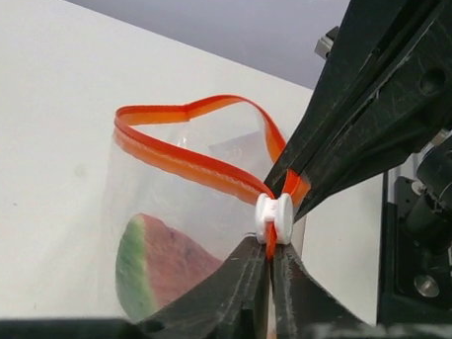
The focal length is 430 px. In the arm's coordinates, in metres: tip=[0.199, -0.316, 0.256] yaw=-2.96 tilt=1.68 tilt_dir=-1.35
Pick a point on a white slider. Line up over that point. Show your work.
White slider: at (273, 217)
Going straight down, the gripper lands at: (270, 244)
Gap right in the picture ≈ -0.004 m
Gap up in the picture ≈ -0.003 m
Picture right, in the arm's axes = (cos(yaw), sin(yaw)) = (cos(-2.96), sin(-2.96)) = (-0.984, -0.181)
Picture up, in the arm's axes = (-sin(yaw), cos(yaw)) = (0.181, -0.984)
Move = gap right · picture right + gap up · picture up = -0.004 · (-0.984, -0.181) + (-0.003) · (0.181, -0.984) = (0.003, 0.004) m
Goal = tip + move = (0.199, -0.316) + (0.003, 0.004) = (0.202, -0.312) m
Length of the move = √(0.003² + 0.004²) = 0.005 m
Lined up before moving (within 0.02 m)? 0.005 < 0.02, so yes
